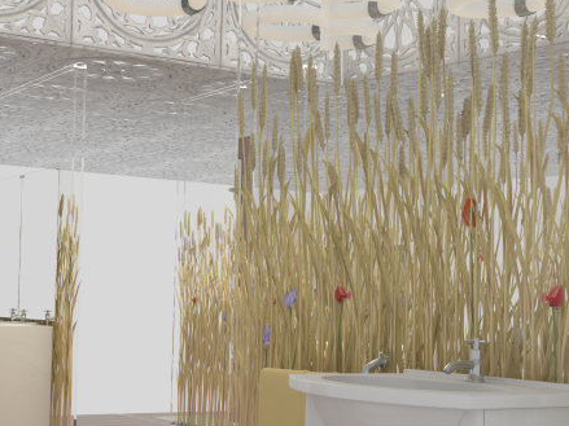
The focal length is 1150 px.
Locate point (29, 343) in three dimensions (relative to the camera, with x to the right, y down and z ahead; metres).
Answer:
(-1.76, 0.90, 7.82)

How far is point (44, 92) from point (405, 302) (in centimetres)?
597

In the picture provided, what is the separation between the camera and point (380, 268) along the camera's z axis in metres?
2.94

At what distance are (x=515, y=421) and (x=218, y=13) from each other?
707 cm

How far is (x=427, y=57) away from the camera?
285 centimetres

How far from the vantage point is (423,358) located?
2.77 m

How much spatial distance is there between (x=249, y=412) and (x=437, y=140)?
1.09 metres

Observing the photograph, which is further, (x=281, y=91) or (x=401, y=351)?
(x=281, y=91)

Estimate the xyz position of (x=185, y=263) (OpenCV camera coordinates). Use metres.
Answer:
(-0.78, 0.40, 9.00)

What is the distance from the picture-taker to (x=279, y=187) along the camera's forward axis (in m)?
3.36

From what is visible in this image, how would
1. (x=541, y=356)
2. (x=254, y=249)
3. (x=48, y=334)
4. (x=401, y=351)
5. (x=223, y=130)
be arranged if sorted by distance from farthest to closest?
(x=223, y=130) > (x=48, y=334) > (x=254, y=249) > (x=401, y=351) > (x=541, y=356)

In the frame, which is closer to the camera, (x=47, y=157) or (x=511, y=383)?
(x=511, y=383)

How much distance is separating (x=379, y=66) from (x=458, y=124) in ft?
1.17

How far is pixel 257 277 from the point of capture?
3.42m

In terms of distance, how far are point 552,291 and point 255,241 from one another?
1.19 metres

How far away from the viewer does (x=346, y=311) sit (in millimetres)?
3043

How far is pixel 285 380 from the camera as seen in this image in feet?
10.0

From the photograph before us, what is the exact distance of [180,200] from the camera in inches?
360

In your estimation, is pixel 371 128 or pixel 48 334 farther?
pixel 48 334

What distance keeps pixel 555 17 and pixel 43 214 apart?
614 cm

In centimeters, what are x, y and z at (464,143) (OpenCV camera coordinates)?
(42, -16, 271)

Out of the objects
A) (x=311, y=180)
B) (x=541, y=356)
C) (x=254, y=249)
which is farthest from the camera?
(x=254, y=249)

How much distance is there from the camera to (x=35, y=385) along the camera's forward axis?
7.83 meters
